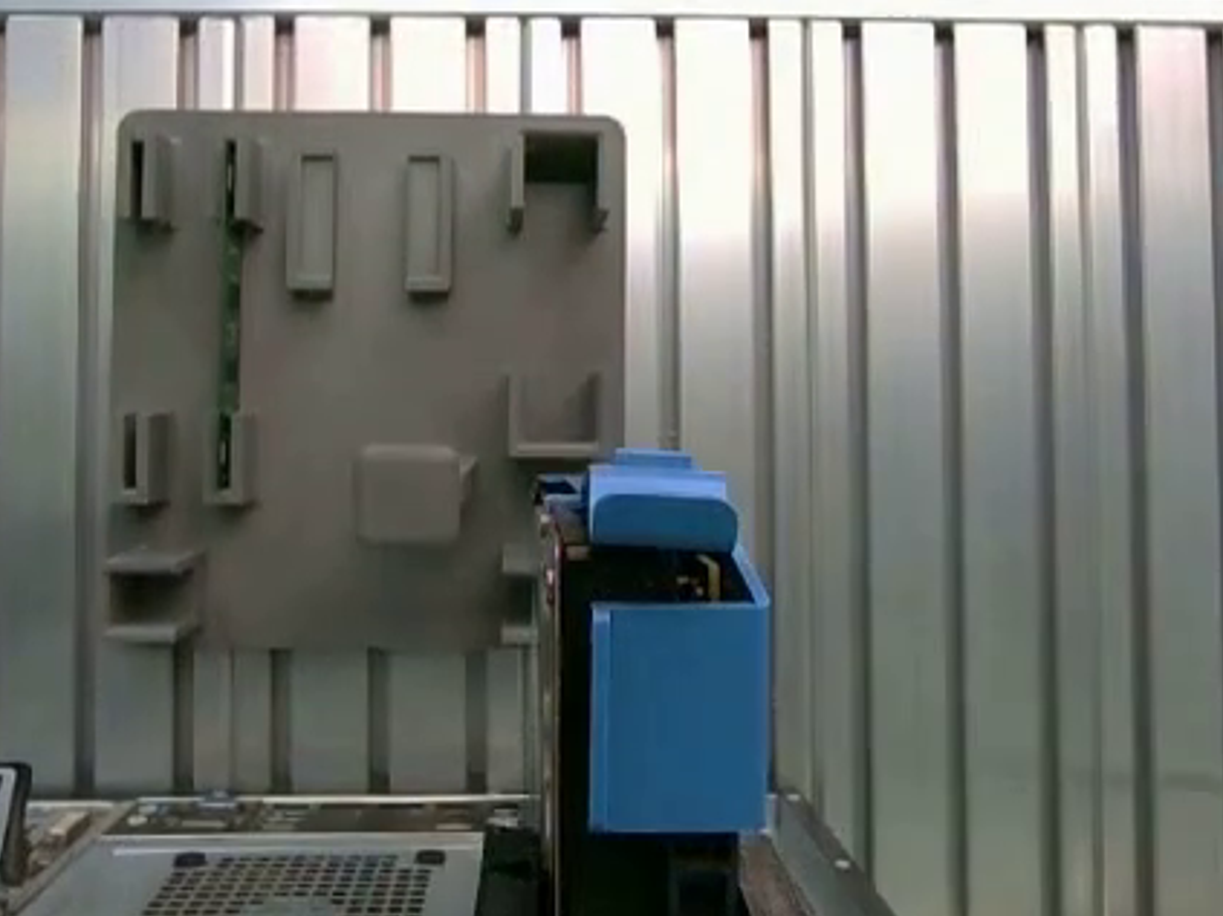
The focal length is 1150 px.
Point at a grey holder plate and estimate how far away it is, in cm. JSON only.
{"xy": [368, 304], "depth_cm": 45.9}
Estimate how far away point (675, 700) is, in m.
0.120
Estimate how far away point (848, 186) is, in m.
0.481
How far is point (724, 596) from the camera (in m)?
0.133
